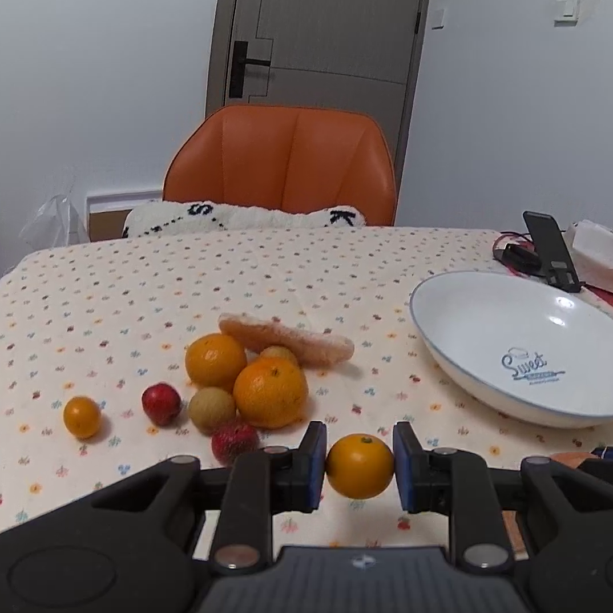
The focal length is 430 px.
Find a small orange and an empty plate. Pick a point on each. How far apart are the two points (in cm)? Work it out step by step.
Small orange: at (359, 465), depth ≈ 13.0 cm
Empty plate: at (481, 361), depth ≈ 31.9 cm
Offset across the image ≈ 9.4 cm
Depth offset = 31.9 - 13.0 = 18.9 cm
Straight-line distance = sqrt(offset across the image^2 + depth offset^2) = sqrt(9.4^2 + 18.9^2) = 21.1 cm
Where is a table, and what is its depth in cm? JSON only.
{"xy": [81, 293], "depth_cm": 34.3}
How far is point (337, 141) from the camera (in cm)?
80.8
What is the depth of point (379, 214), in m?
0.778
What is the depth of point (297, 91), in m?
1.514
